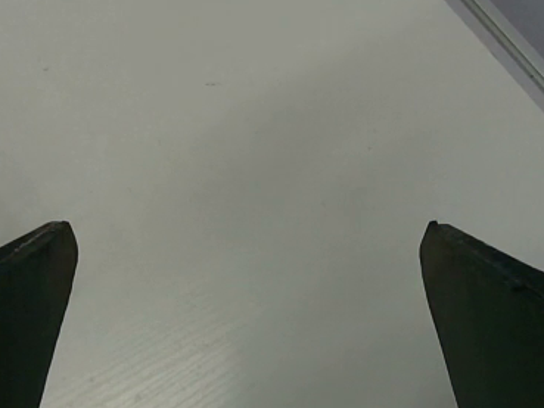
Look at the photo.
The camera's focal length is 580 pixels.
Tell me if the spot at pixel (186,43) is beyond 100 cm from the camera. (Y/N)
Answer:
N
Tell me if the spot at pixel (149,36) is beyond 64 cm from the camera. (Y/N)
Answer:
N
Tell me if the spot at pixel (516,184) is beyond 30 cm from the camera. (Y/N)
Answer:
Y
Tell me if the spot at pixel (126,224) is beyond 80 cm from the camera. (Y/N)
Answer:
N
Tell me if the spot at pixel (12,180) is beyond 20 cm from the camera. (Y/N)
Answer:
Y
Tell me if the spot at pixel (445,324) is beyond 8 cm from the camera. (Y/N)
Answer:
Y
